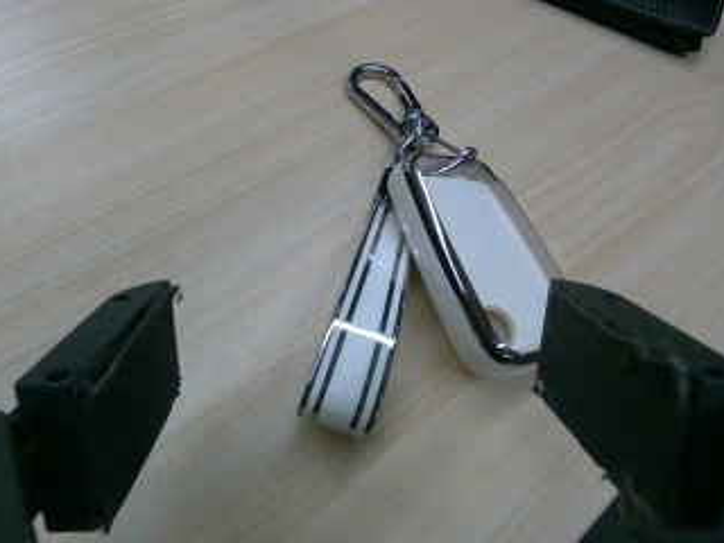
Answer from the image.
How far away does pixel x=523, y=322 sit from the point where this was shot?
A) 27.0 cm
B) 13.5 cm
C) 54.2 cm
D) 108.8 cm
B)
Depth to pixel x=535, y=125, please.
A) 6.4 cm
B) 11.2 cm
C) 3.6 cm
D) 19.7 cm
D)
Can you tell if pixel x=718, y=356 is closer to the camera than the metal clip at x=378, y=93?
A) No
B) Yes
B)
Which one's nearer, the fob at x=476, y=265 or pixel x=677, y=340?
A) the fob at x=476, y=265
B) pixel x=677, y=340
B)
what is distance between pixel x=718, y=356 and the metal clip at x=378, y=93
A) 70.4 cm
B) 32.6 cm
C) 15.0 cm
C)
What's the range from the camera to pixel x=121, y=394?
A) 7.0 cm
B) 24.8 cm
C) 46.8 cm
D) 13.2 cm
A)
What is the distance between the camera and pixel x=392, y=166?
A) 16.3 cm
B) 29.2 cm
A)
distance camera pixel x=471, y=91
A) 35.7 cm
B) 20.1 cm
B)
